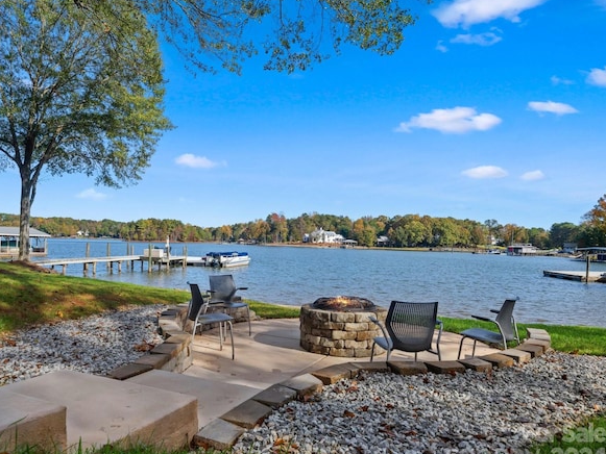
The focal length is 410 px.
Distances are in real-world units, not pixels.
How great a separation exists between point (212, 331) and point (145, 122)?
521 inches

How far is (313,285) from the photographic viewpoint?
26.3 metres

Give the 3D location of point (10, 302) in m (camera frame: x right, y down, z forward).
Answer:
(-4.79, 1.25, 6.61)

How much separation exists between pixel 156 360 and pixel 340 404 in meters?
1.90

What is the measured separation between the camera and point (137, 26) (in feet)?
24.1

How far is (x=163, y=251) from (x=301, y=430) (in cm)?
4249

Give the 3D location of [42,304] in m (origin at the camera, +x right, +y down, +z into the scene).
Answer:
(-4.46, 1.34, 6.91)

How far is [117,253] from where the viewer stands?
7448 centimetres

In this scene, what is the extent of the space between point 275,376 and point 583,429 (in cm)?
296

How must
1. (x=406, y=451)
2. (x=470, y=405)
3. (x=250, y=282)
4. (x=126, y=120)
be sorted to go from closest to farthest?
(x=406, y=451)
(x=470, y=405)
(x=126, y=120)
(x=250, y=282)

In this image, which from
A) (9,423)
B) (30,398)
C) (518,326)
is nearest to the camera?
(9,423)

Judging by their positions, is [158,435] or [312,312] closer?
[158,435]

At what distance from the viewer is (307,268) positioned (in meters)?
45.2

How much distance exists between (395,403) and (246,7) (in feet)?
19.6

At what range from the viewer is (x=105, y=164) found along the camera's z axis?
61.9ft

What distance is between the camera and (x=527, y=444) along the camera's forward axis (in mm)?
2825

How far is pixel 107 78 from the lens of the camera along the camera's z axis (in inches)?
626

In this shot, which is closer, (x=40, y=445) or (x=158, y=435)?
(x=40, y=445)

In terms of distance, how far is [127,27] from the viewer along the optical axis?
718cm

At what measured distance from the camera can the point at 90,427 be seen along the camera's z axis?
227 cm

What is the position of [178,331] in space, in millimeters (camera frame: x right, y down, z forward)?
(-1700, 1439, 5548)

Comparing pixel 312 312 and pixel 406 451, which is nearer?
pixel 406 451

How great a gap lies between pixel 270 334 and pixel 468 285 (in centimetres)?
2494
